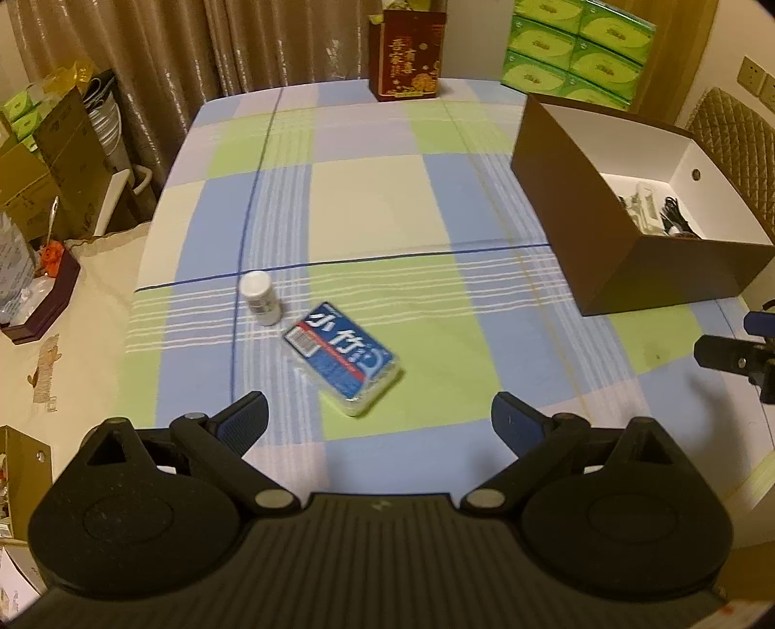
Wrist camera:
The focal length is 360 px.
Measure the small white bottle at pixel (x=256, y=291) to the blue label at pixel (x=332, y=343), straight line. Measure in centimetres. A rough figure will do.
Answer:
Just about 7 cm.
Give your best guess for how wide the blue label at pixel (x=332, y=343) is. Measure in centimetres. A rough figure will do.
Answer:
The blue label at pixel (x=332, y=343): about 5 cm.
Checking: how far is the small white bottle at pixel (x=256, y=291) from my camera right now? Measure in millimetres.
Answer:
274 mm or so.
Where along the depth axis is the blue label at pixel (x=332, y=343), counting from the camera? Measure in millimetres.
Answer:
That's 266 mm.
